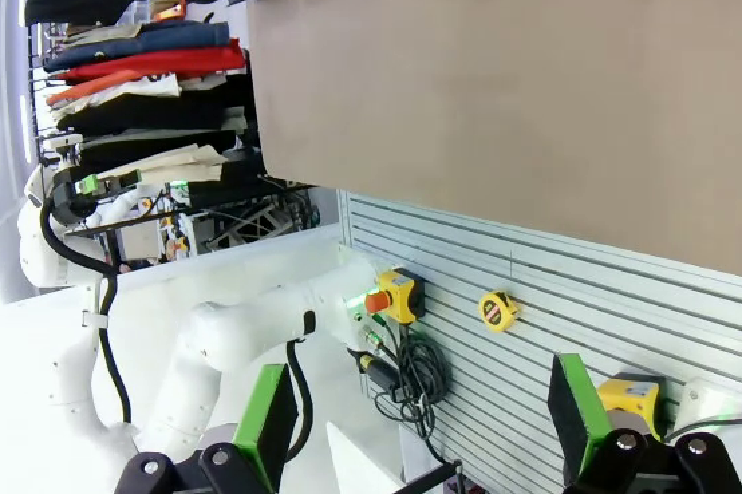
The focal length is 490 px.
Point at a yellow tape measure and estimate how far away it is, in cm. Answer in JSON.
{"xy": [498, 311], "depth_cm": 71.1}
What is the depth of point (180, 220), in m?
2.96
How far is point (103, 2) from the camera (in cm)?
142.6
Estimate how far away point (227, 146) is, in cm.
181.1
